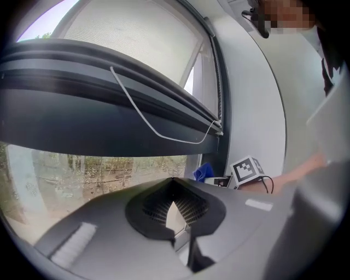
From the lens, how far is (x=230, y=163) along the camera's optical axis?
13.15 inches

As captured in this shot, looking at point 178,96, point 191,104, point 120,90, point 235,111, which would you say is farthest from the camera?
point 235,111

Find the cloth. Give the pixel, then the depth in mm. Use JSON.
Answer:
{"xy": [202, 173], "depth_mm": 294}

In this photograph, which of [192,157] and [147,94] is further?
[192,157]

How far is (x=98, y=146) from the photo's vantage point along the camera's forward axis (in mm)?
78

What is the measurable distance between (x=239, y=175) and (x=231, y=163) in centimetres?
18.0

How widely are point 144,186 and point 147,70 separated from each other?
0.497 ft

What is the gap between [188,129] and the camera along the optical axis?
0.613 feet

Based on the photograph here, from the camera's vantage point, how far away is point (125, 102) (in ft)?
0.289

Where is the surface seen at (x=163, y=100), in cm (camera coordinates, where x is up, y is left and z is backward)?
(5.6, 1.4, -11.4)

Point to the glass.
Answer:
(98, 169)

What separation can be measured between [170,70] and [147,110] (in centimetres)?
45.3

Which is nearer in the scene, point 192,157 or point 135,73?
point 135,73

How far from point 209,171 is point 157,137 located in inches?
10.34

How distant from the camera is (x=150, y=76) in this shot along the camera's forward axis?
101 mm

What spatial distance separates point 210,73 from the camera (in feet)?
1.187

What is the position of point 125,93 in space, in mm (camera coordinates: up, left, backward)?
(51, 55, -79)

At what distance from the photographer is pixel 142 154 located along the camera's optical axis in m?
0.119

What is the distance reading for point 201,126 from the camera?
0.211m
